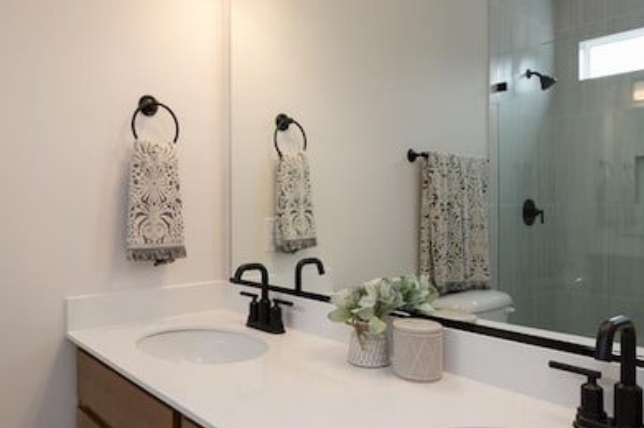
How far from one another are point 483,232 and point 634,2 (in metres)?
0.51

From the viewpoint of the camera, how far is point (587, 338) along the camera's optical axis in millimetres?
1017

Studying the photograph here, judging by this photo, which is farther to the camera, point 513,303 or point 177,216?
point 177,216

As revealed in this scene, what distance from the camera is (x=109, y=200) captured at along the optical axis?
146 centimetres

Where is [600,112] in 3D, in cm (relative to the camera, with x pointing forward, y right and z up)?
(105, 52, 19)

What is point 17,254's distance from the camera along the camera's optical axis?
1.28 metres

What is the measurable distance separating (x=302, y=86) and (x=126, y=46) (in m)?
0.56

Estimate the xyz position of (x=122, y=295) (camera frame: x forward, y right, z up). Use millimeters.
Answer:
(1486, -615, -251)

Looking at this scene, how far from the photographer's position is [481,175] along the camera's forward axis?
1208 millimetres

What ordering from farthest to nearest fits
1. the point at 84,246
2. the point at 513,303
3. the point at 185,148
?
the point at 185,148 > the point at 84,246 > the point at 513,303

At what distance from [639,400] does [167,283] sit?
1249 millimetres

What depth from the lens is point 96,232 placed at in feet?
4.69

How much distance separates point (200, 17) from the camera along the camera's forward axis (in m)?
1.70

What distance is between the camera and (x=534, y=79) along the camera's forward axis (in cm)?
113

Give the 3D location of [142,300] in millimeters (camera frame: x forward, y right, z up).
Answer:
(1531, -569, -273)

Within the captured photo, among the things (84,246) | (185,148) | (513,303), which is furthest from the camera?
(185,148)

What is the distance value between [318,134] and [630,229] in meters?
0.86

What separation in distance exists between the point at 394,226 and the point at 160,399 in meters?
0.73

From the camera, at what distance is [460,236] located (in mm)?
1250

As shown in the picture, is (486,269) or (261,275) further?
(261,275)

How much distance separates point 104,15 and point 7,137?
1.56 feet

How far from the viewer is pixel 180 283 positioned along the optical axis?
5.41 ft

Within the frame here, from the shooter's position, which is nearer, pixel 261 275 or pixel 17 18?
pixel 17 18
